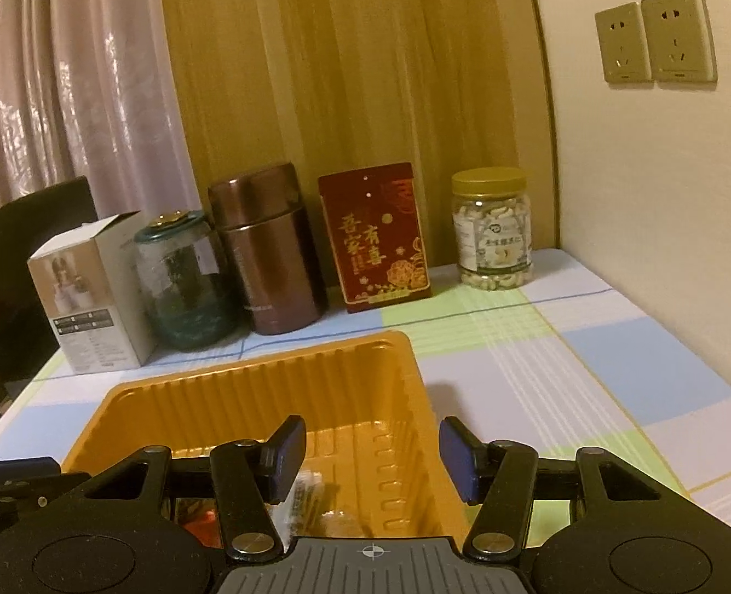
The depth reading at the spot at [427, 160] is 521 millimeters.
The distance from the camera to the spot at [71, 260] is 404 millimeters.
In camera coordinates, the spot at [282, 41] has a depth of 445 millimeters.
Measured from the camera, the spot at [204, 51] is 440 millimeters away.
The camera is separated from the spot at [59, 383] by 461 millimeters.
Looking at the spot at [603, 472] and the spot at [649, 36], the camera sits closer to the spot at [603, 472].
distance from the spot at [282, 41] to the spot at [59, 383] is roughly 557 millimeters
